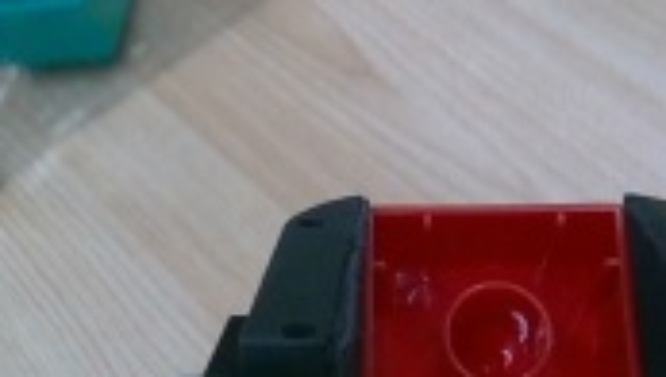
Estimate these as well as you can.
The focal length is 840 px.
[request] How far does the camera sit from the red brick located at (494,336)? In mm, please.
[reply] 103
[request] How far does the camera sit from the point at (286,182)? In mm, please.
[reply] 194
[request] How far does the camera sit from the point at (571,113)? In mm, please.
[reply] 188
[request] How far does the camera sit from the point at (25,113)? In mm, please.
[reply] 220
[request] How far does the camera sit from the point at (548,263)? In mm, please.
[reply] 109
[request] How far does the camera sit from the point at (1,225)? In mm, please.
[reply] 204
[request] camera to the point at (179,28) distance pls
In mm, please.
[reply] 224
[request] What's the camera depth reading for the point at (440,321)? In mm, please.
[reply] 106
